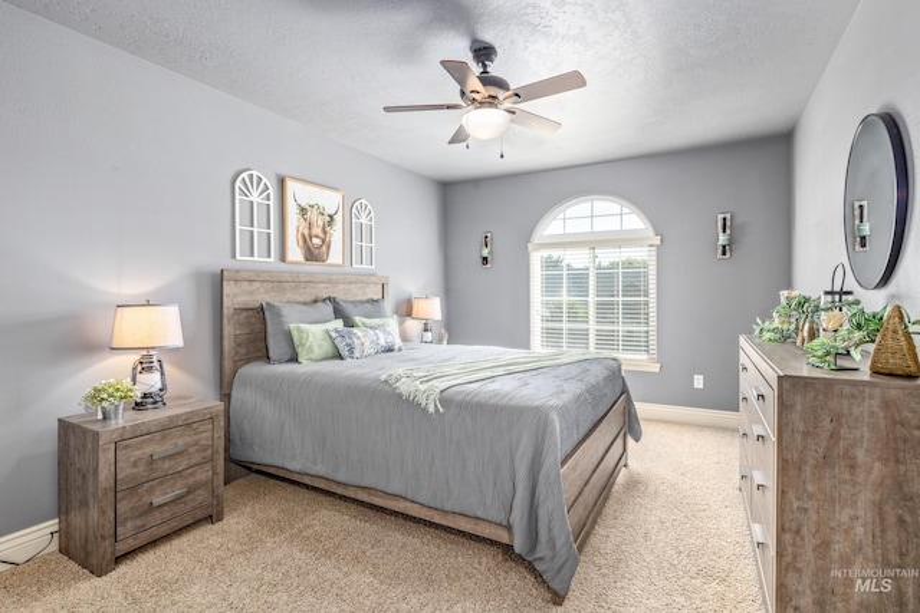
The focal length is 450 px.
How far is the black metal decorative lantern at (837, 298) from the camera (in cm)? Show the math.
Edge pixels: (844, 264), (821, 334)
True size ≈ 29.6 cm
Size in the image = √((844 − 821)² + (334 − 264)²) = 74 px
Depth = focal length × true size / size in the image = 450 × 29.6 / 74 = 180.0 cm
